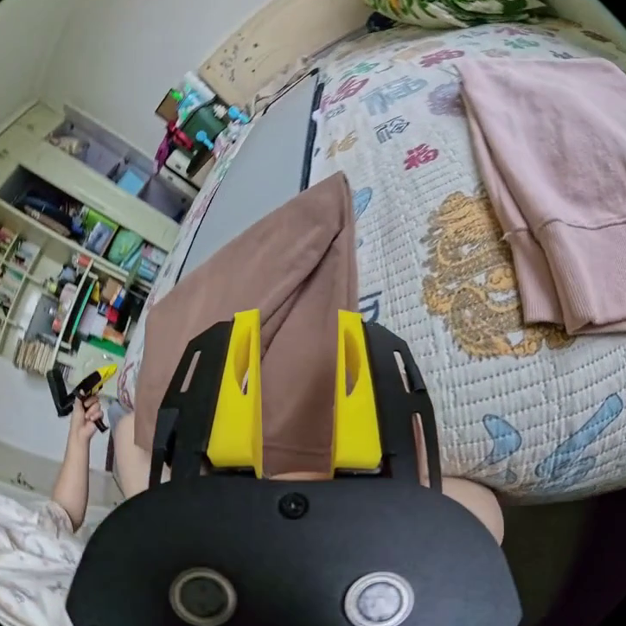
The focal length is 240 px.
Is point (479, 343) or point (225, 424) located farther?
point (479, 343)

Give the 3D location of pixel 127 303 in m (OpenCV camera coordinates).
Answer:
(-2.038, -0.123, 2.209)

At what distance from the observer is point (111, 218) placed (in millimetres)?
1973

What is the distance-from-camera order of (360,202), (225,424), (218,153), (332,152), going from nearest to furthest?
1. (225,424)
2. (360,202)
3. (332,152)
4. (218,153)

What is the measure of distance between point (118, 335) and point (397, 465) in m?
3.091

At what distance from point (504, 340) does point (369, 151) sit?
1.114 feet

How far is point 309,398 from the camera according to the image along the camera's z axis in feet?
0.734

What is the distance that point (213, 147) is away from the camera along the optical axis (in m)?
1.602

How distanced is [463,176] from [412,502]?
29.6cm

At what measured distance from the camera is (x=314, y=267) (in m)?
0.288

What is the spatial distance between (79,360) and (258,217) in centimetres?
250.9

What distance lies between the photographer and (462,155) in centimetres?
22.7

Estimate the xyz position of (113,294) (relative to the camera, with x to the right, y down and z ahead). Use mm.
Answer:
(-2133, -216, 2077)

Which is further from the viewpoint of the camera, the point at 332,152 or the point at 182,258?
the point at 182,258

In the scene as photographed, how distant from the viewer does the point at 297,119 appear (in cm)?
61.2

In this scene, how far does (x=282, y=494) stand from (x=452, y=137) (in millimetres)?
388

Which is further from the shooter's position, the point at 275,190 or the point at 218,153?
the point at 218,153

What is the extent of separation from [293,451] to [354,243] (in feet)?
0.776

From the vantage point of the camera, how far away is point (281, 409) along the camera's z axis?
0.766 feet

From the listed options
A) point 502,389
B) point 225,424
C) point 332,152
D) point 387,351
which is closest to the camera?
point 225,424

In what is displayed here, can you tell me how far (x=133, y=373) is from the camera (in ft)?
2.140

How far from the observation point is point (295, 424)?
0.718 ft

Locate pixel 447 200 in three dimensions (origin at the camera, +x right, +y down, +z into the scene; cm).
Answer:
(14.3, -11.8, 22.1)
